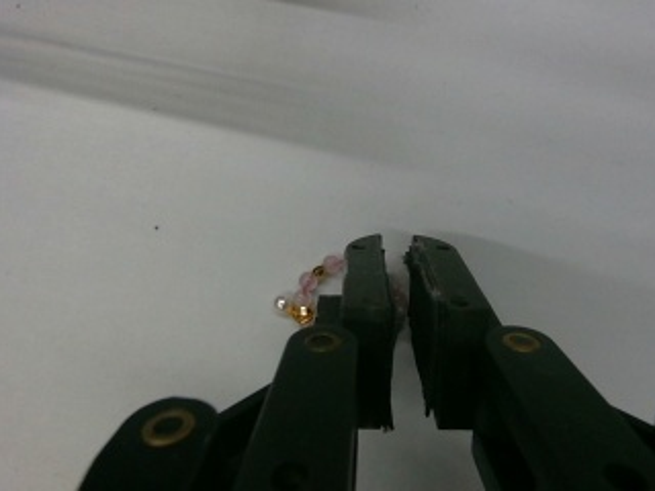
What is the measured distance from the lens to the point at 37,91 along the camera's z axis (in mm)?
132

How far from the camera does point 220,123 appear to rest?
12.3cm

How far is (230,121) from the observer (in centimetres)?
12.2

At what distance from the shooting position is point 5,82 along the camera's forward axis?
0.134 meters

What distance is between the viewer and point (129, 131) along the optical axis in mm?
126

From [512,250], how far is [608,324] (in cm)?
2.9

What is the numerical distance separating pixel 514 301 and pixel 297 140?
0.069 meters

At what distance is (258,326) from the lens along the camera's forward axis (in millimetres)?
114

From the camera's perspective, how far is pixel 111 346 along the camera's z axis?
119 millimetres

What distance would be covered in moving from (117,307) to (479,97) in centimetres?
11.0

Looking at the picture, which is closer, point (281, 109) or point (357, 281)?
point (357, 281)

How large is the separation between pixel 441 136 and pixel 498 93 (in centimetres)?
1.9

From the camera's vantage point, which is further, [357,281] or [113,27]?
[113,27]

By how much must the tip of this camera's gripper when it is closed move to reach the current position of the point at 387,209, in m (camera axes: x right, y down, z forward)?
(-0.001, -0.016, 0.002)

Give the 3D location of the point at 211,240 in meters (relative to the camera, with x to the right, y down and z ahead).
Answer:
(-0.030, -0.001, 0.119)

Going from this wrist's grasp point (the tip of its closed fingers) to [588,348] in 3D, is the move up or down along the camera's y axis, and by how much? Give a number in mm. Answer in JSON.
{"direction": "down", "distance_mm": 18}

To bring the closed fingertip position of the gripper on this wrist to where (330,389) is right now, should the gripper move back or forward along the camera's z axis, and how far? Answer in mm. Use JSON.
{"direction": "back", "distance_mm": 53}

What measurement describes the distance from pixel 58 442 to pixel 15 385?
1.9 cm

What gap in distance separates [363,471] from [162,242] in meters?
0.077

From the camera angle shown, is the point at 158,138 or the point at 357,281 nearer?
the point at 357,281

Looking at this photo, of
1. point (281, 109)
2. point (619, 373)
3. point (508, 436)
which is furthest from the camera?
point (281, 109)

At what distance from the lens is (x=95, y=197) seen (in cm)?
12.5

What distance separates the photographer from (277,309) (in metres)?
0.114

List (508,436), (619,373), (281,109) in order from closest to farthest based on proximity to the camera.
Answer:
(508,436) < (619,373) < (281,109)

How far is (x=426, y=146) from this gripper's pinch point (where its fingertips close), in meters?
0.033

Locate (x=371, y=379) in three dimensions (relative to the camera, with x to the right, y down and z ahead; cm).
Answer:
(0.7, 2.2, 7.2)

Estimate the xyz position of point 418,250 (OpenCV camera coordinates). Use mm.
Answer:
(19, 1, 90)
